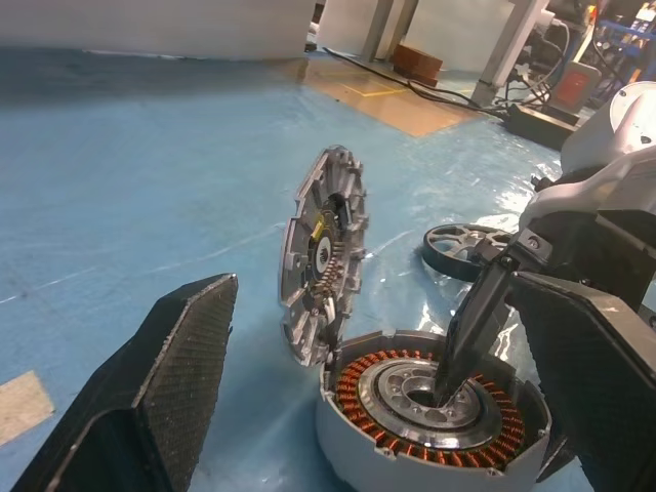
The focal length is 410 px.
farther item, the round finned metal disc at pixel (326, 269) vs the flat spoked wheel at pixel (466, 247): flat spoked wheel
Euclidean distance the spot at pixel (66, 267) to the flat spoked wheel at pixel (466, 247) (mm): 260
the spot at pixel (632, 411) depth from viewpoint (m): 0.06
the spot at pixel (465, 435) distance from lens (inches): 6
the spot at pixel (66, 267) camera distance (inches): 8
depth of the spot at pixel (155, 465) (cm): 6
